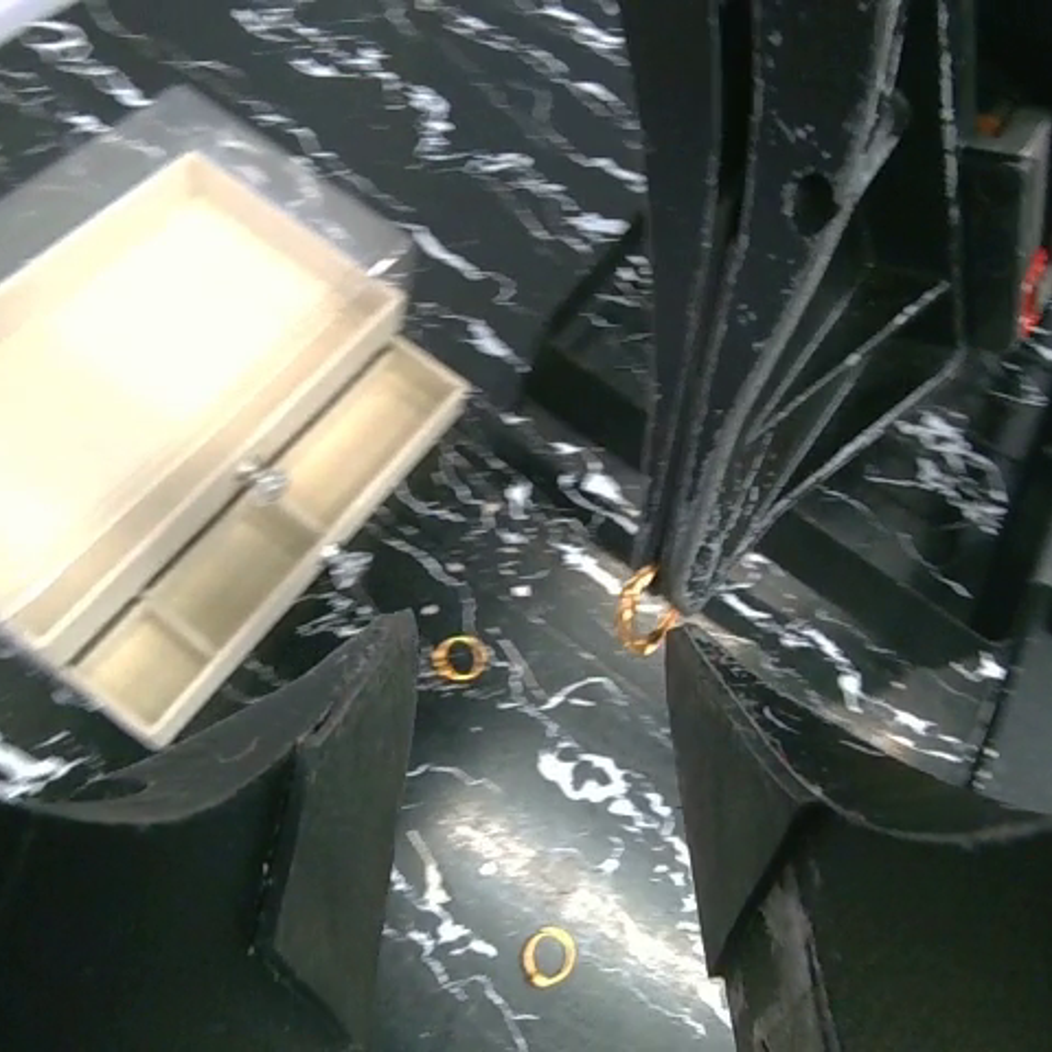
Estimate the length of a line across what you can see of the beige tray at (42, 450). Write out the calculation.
True size ~ 12.9 cm
Edges: (5, 284), (224, 502)
Apparent size = sqrt((224 - 5)**2 + (502 - 284)**2) = 309 px
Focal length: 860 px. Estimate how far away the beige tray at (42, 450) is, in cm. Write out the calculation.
Distance from the camera = focal length * true size / apparent size = 860 * 12.9 / 309 = 35.9 cm
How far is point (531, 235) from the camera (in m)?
0.54
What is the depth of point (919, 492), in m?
0.54
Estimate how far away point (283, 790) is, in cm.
7.7
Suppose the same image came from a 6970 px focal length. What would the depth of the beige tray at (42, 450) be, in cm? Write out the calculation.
Distance from the camera = focal length * true size / apparent size = 6970 * 12.9 / 309 = 291.0 cm
